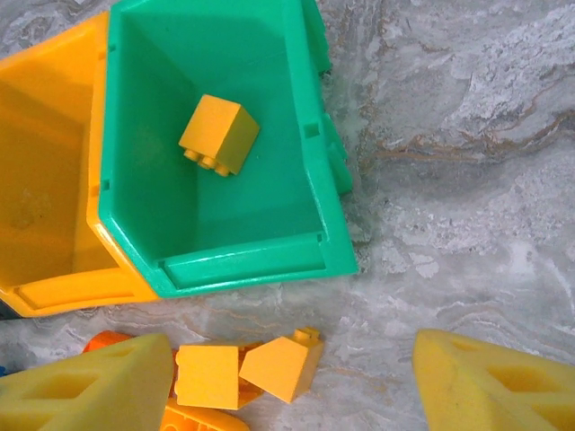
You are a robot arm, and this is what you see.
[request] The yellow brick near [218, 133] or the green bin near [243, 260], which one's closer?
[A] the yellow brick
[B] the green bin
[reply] B
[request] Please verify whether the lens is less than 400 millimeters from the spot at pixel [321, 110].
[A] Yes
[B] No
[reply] A
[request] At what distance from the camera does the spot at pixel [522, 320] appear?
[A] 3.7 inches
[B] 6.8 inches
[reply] B
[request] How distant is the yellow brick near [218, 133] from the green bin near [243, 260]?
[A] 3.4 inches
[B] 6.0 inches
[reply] A
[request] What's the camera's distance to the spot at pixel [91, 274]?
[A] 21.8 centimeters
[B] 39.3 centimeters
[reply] A
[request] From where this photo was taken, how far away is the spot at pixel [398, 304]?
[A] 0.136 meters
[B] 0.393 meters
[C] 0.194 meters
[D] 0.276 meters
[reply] C
